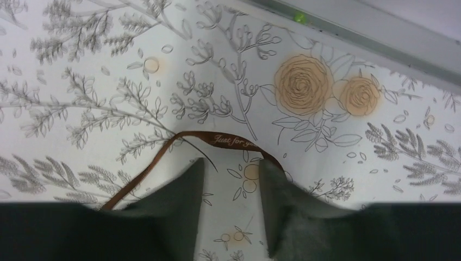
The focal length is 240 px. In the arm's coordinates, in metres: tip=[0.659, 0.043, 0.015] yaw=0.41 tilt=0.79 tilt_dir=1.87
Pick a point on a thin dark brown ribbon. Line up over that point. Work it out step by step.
Thin dark brown ribbon: at (223, 141)
Going straight down, the gripper lands at: (230, 160)
Gap right in the image ≈ -0.005 m
Gap up in the image ≈ 0.013 m
Image right, in the arm's axes = (cos(yaw), sin(yaw)) = (cos(0.41), sin(0.41)) = (0.917, 0.399)
Image up, in the arm's axes = (-sin(yaw), cos(yaw)) = (-0.399, 0.917)
Move = gap right · image right + gap up · image up = -0.005 · (0.917, 0.399) + 0.013 · (-0.399, 0.917) = (-0.010, 0.010) m
New position = tip + move = (0.659, 0.043) + (-0.010, 0.010) = (0.649, 0.053) m
Length of the move = √((-0.010)² + 0.010²) = 0.014 m
Lined up before the move (within 0.02 m)? 0.014 < 0.02, so yes
